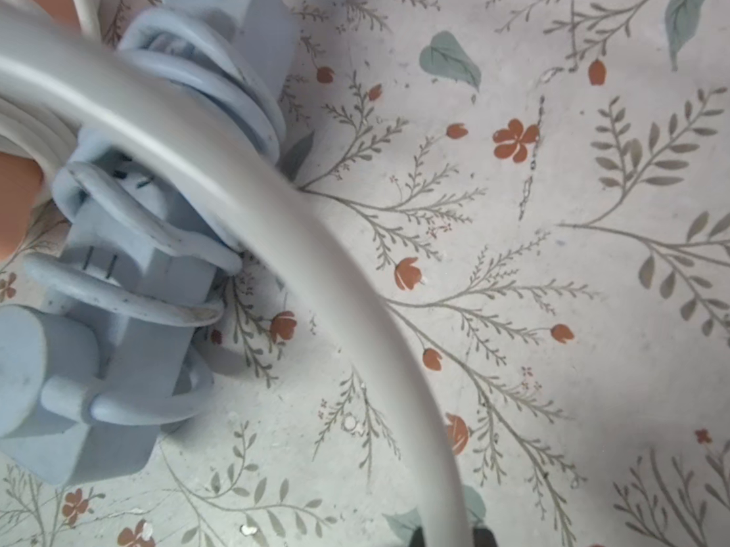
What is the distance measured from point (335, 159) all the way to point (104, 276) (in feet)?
0.29

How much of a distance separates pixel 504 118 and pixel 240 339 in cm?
13.1

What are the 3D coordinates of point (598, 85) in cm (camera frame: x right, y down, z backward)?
(8.5, -6.4, -15.1)

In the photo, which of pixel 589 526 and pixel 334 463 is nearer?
pixel 589 526

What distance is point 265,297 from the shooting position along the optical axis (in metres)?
0.19

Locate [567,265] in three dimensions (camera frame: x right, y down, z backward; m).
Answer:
(0.068, -0.003, -0.138)

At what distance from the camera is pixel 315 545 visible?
15.1 centimetres

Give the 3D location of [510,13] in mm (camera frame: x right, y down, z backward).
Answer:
(59, -97, -176)

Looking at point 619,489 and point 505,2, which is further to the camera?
point 505,2

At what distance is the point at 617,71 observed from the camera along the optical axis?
0.488 ft

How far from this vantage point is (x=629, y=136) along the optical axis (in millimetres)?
140

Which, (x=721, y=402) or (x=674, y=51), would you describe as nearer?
(x=721, y=402)

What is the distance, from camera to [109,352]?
154 mm

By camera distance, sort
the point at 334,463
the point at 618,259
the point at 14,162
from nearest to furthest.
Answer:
the point at 618,259
the point at 334,463
the point at 14,162

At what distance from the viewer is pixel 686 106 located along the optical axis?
13.5 centimetres

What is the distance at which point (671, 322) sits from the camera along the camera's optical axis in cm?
11.9

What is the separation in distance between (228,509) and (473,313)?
112 mm

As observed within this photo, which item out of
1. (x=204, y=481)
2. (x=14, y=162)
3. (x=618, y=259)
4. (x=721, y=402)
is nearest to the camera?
(x=721, y=402)

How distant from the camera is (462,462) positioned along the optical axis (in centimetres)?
13.6

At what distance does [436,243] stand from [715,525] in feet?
0.39

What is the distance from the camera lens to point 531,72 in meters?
0.16

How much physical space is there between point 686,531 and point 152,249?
179 millimetres

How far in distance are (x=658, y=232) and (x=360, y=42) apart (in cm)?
14.7
